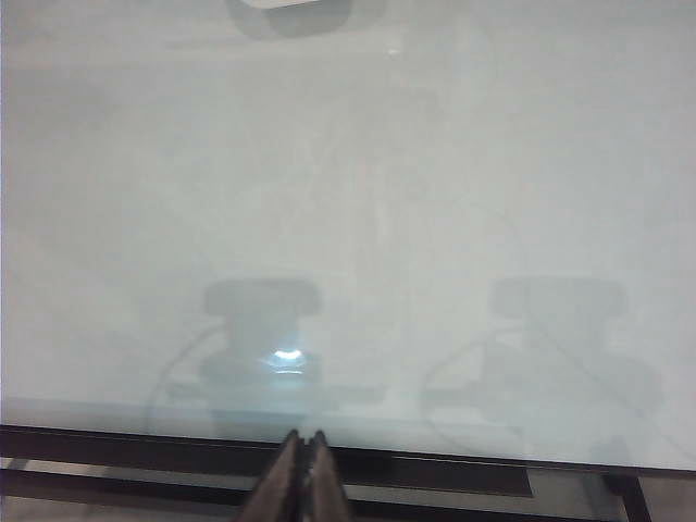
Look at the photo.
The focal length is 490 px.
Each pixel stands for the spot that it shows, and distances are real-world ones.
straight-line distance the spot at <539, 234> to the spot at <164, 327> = 26.6 cm
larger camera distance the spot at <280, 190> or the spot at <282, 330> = the spot at <282, 330>
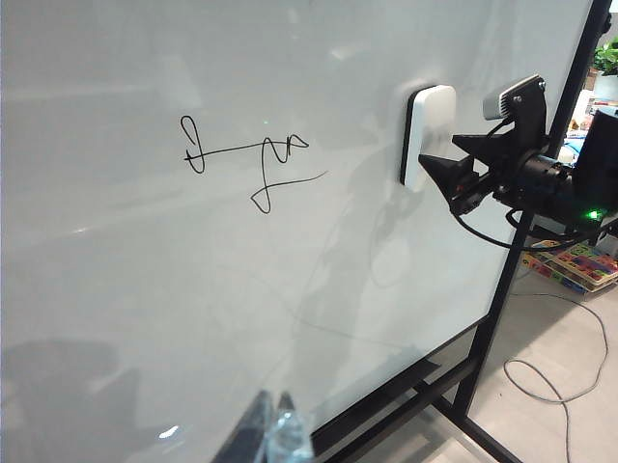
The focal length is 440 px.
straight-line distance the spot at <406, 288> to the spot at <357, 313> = 10.7 cm
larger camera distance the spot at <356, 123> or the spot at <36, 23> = the spot at <356, 123>
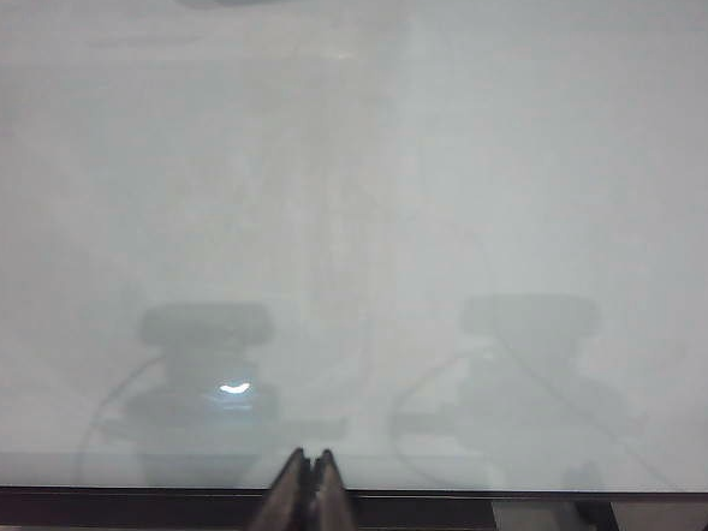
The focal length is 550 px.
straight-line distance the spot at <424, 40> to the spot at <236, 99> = 9.2 cm
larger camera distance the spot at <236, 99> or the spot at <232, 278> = the spot at <232, 278>
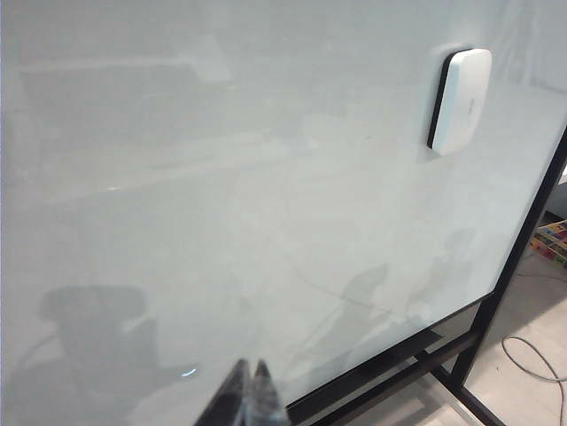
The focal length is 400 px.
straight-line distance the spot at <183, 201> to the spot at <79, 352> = 17.9 cm
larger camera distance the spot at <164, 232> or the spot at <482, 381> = the spot at <482, 381>
